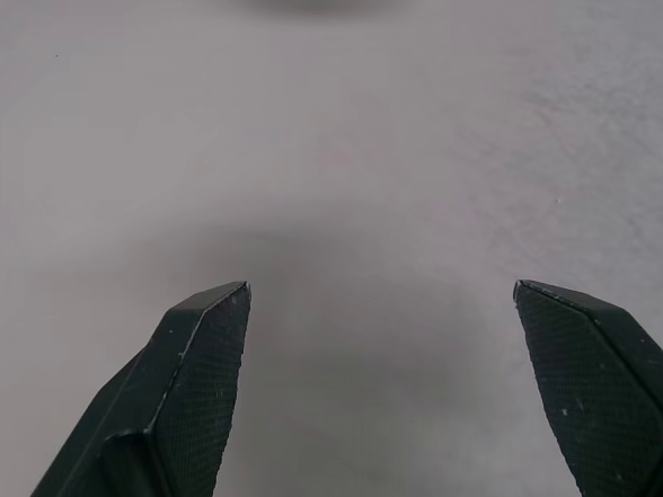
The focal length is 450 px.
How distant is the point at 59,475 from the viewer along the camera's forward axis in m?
0.055

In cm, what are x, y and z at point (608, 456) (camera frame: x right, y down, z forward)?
(4.3, 3.3, 6.7)

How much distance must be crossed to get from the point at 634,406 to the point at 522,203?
107 mm

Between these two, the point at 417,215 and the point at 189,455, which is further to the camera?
the point at 417,215

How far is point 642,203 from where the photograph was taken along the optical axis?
15.3cm

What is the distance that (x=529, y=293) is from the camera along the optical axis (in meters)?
0.096

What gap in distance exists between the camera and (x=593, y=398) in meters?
0.071

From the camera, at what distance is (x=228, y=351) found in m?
0.089

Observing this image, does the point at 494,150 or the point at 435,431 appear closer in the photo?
the point at 435,431

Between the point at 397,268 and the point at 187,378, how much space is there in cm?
9.0

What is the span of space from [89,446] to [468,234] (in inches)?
4.98

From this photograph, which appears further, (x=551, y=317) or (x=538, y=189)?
(x=538, y=189)

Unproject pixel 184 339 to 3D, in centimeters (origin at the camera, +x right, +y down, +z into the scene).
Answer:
(-2.3, 1.4, 6.9)

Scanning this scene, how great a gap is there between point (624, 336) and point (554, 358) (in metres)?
0.018

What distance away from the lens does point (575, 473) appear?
0.076 metres

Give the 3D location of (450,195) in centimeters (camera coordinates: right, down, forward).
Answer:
(4.3, -1.9, 16.1)

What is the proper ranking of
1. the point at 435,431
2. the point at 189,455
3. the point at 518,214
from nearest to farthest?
the point at 189,455 → the point at 435,431 → the point at 518,214

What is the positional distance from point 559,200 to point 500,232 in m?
0.027

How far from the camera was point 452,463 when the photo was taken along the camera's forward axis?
0.345 feet

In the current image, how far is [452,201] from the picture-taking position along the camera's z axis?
0.160 metres

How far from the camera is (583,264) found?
0.143m

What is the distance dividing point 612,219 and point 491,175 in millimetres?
44

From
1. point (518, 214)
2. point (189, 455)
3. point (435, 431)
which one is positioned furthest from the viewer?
point (518, 214)
